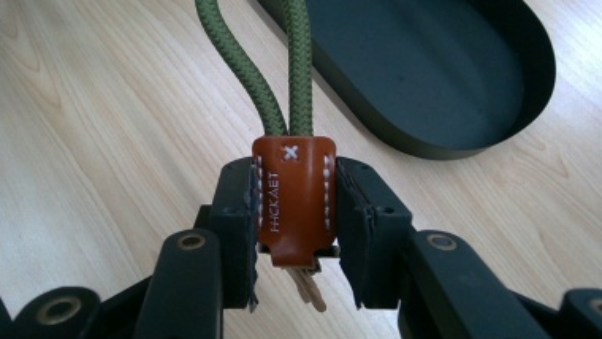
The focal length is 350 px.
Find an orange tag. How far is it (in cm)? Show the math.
Pixel: (295, 160)
Edge pixels: (293, 137), (293, 266)
Size in pixels = 266 - 137 = 129 px
Real size: about 3.4 cm
Depth = focal length * real size / size in pixels = 350 * 3.4 / 129 = 9.2 cm
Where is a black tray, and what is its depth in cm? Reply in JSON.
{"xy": [434, 59], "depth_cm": 28.2}
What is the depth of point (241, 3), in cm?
29.6
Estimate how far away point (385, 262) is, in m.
0.075
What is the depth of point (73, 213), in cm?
25.0
